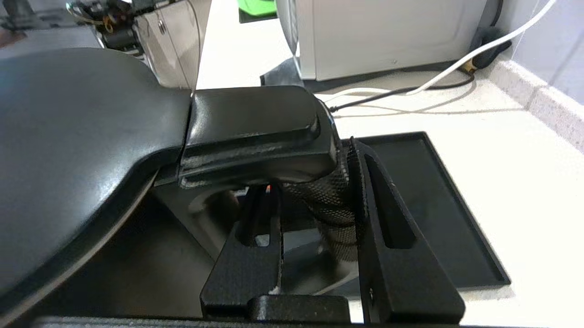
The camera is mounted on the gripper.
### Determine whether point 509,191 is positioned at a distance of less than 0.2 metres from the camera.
No.

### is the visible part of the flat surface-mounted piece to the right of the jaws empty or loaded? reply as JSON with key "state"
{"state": "empty"}

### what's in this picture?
A black gripper's jaws close up against a large glossy black object with a handle-like part, over a pale counter with a flat black tray and some cables.

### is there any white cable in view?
Yes, there's one at the upper right.

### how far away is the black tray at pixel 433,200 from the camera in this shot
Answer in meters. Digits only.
0.385

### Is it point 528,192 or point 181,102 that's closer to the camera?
point 181,102

